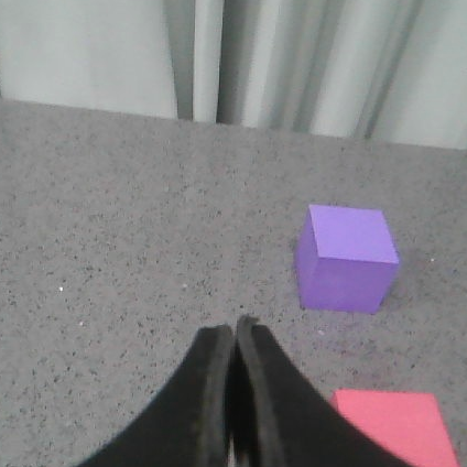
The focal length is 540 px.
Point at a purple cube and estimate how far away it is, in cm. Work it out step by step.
Pixel: (347, 261)
Endpoints: (343, 309), (351, 208)
Span in the image = √((351 − 343)² + (309 − 208)²) = 101 px
Actual span ≈ 8.1 cm
Distance from the camera = focal length × actual span / span in the image = 540 × 8.1 / 101 = 43.3 cm
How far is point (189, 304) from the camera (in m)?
0.421
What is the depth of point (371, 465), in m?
0.067
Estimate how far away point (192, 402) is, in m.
0.083
